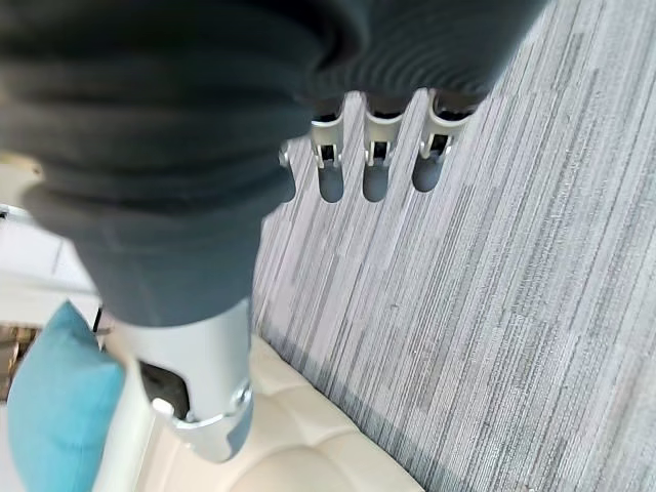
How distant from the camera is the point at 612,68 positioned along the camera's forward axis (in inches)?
23.07

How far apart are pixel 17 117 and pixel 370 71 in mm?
58

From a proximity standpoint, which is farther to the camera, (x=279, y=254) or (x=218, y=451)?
(x=279, y=254)

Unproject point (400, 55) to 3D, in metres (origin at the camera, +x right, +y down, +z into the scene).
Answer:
(0.016, -0.039, 0.061)

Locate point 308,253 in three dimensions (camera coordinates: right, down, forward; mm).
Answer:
(-17, -29, 1121)

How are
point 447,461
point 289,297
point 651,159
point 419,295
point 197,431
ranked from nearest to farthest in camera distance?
point 197,431 < point 651,159 < point 447,461 < point 419,295 < point 289,297

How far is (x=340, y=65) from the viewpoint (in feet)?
0.197

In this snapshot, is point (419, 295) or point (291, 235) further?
point (291, 235)

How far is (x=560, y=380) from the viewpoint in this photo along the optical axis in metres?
0.508

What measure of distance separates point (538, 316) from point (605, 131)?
34.2 centimetres

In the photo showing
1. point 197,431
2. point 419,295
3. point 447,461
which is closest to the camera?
point 197,431

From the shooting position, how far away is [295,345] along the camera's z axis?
1.046 m

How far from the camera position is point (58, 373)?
27.90 inches

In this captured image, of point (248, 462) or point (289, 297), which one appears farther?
point (289, 297)

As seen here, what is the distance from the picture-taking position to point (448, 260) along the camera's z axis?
73.0 centimetres

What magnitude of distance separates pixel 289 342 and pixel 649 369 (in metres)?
0.843

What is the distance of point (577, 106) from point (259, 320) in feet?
3.517

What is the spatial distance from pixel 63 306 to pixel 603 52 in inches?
54.16

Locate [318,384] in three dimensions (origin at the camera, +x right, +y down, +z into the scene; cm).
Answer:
(1.6, 35.3, 92.9)

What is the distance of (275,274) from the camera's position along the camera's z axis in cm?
123.8

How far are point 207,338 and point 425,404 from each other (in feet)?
2.429

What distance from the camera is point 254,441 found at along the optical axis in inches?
22.66

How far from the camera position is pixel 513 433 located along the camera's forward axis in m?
0.546
